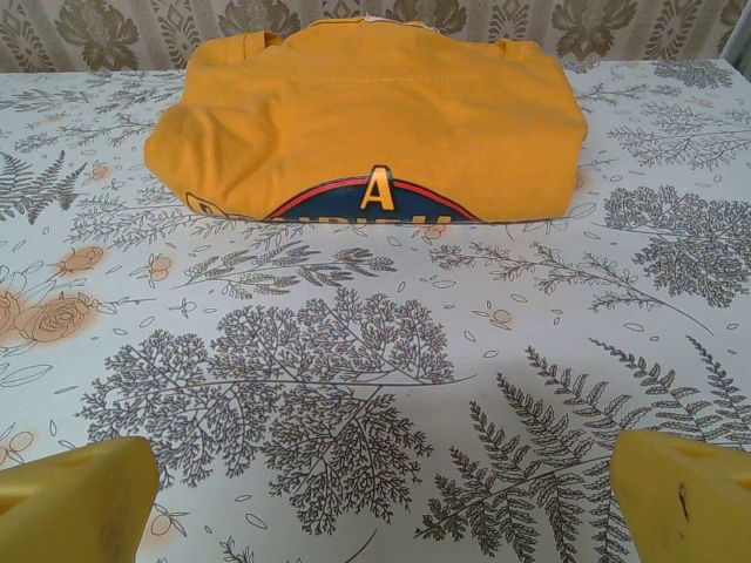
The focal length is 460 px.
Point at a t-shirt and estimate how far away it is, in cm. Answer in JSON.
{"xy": [365, 123], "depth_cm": 23.3}
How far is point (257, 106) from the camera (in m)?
0.255
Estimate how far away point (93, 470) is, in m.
0.076
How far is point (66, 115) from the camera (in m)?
0.345
